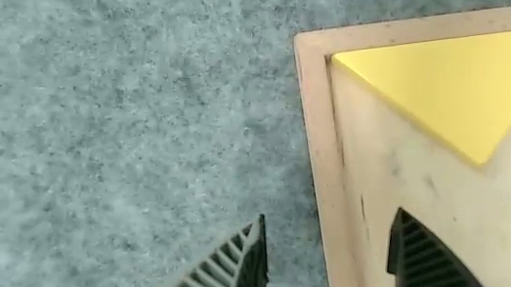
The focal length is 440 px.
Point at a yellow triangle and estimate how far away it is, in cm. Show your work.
Pixel: (465, 89)
Opposite edges: (455, 39), (470, 160)
Span in the image = sqrt((470 - 455)**2 + (160 - 39)**2) = 122 px
Physical span ~ 4.6 cm
Depth = focal length * physical span / span in the image = 440 * 4.6 / 122 = 16.6 cm
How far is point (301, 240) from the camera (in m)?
0.165
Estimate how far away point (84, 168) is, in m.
0.165
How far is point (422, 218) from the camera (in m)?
0.167
